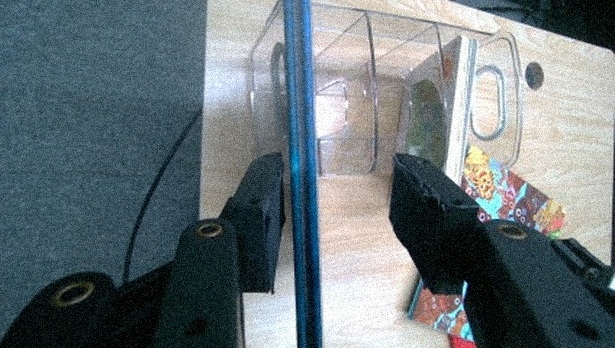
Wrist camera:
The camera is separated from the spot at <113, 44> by 86.7cm.
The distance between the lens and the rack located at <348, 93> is 41.0cm.
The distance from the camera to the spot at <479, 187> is 47.1cm.
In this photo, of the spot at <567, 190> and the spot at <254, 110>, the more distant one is the spot at <567, 190>.
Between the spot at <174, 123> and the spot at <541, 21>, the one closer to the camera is the spot at <174, 123>.
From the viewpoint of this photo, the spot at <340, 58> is 40.5cm away.
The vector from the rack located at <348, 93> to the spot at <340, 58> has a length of 4.6cm.
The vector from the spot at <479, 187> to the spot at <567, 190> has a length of 26.1cm.
